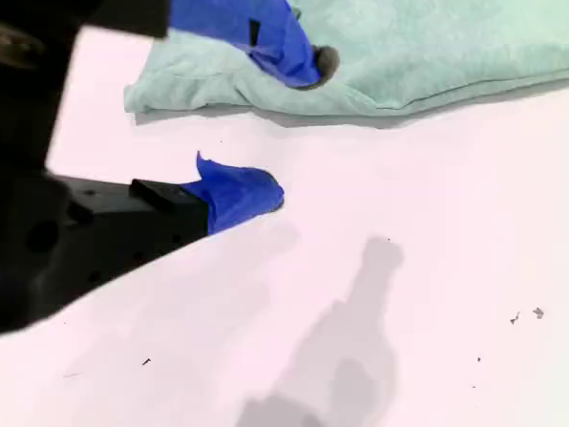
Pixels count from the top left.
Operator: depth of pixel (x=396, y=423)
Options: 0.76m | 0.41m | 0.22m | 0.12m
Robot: 0.12m
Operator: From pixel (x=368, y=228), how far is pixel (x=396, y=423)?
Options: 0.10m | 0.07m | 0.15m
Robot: 0.07m
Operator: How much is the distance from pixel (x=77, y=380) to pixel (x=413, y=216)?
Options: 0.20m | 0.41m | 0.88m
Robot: 0.20m
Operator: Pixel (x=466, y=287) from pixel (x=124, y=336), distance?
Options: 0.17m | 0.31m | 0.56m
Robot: 0.17m
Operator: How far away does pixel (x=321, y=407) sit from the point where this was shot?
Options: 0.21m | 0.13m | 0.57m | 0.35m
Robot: 0.13m
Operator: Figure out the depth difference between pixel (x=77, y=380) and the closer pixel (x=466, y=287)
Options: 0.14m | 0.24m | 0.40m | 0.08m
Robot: 0.08m
